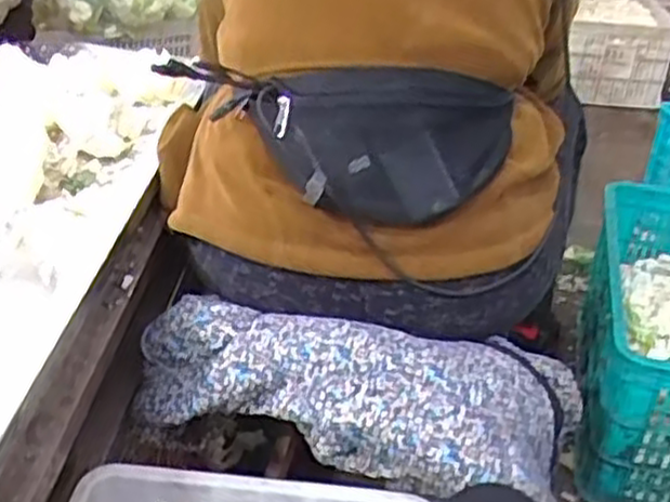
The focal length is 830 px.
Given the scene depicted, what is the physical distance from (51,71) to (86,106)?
210 millimetres

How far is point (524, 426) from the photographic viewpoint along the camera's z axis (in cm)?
80.7

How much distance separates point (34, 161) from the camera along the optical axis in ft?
3.82

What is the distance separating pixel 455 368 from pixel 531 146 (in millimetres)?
240

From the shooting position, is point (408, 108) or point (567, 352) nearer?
point (408, 108)

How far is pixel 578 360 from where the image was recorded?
1473mm

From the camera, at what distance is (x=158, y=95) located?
1.40m

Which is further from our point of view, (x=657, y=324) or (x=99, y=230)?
(x=657, y=324)

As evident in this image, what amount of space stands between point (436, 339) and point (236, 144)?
0.943ft

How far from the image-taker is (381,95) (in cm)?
73.9

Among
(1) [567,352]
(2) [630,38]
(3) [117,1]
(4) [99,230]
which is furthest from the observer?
(2) [630,38]

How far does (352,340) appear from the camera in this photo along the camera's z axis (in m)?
0.81

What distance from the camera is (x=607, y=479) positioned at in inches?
45.37

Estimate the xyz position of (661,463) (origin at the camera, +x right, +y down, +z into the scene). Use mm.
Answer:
(436, 284, 1110)

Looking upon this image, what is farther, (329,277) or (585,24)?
(585,24)

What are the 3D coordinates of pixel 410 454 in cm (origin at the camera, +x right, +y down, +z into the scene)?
(6.7, 17.9, 73.1)

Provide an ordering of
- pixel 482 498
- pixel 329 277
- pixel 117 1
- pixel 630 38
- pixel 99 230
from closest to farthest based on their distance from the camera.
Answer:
pixel 482 498
pixel 329 277
pixel 99 230
pixel 117 1
pixel 630 38

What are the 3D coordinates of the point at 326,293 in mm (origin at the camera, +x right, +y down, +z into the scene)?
(-9, 44, 866)

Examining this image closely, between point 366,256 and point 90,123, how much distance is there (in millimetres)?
576

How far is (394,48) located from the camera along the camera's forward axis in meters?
0.77

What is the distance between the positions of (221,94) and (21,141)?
1.509 feet

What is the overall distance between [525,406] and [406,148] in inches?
11.10

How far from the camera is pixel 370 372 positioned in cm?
78.0
